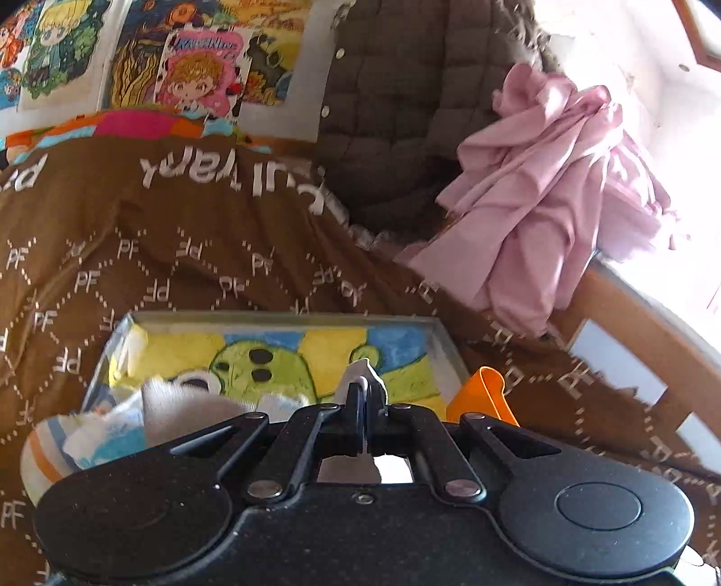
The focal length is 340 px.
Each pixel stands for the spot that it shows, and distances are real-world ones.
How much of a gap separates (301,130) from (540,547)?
1.013 meters

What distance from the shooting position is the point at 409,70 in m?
0.497

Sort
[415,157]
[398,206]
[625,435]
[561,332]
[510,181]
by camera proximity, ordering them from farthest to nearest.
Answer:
[398,206] → [415,157] → [561,332] → [510,181] → [625,435]

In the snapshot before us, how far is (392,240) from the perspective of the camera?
57.0 cm

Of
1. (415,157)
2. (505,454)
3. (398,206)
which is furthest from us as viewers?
(398,206)

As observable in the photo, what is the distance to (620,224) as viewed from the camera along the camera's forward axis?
1.085 feet

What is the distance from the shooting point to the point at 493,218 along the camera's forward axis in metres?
0.356

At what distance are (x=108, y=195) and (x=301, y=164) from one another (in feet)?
1.636

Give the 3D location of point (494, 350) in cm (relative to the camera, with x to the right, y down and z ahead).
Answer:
(13.1, 3.9, 32.2)

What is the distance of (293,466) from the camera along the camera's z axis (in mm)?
66

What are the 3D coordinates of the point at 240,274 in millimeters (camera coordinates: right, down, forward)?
(-146, -43, 378)

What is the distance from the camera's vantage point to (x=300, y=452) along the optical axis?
0.239 feet

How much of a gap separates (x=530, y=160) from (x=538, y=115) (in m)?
0.088

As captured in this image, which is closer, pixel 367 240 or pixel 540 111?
pixel 540 111

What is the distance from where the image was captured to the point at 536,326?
1.074 ft

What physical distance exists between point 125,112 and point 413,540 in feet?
2.247

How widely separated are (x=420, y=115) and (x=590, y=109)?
30.1 centimetres

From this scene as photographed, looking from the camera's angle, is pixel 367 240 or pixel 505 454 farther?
pixel 367 240

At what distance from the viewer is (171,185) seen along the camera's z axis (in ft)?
1.276

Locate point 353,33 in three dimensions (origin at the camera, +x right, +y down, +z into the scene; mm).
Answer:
(-24, -576, 523)

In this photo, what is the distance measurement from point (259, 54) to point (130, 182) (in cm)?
59.8

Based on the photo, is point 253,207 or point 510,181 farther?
point 253,207

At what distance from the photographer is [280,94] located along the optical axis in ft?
2.540
